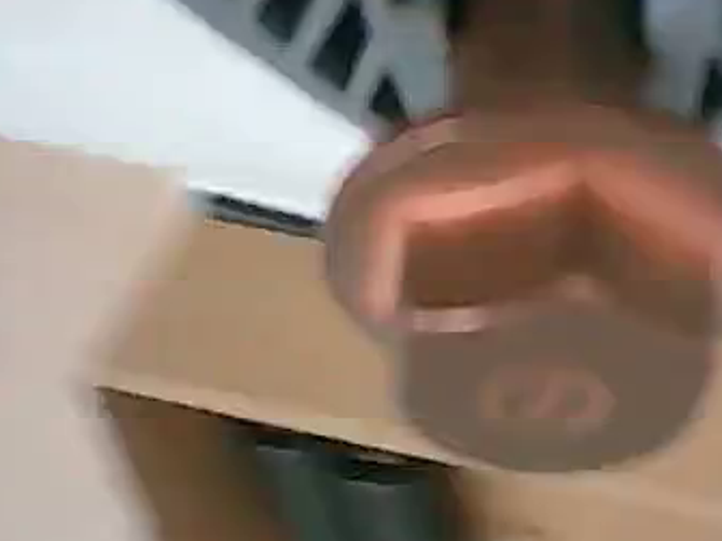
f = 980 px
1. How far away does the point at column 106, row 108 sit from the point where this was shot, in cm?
38.2 centimetres from the camera.
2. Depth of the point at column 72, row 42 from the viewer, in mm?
I'd estimate 376 millimetres.
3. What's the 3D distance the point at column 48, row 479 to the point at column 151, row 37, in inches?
I'd say 6.9 inches.
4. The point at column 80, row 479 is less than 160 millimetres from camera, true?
No
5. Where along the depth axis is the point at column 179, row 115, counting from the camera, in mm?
Somewhere near 381 millimetres.
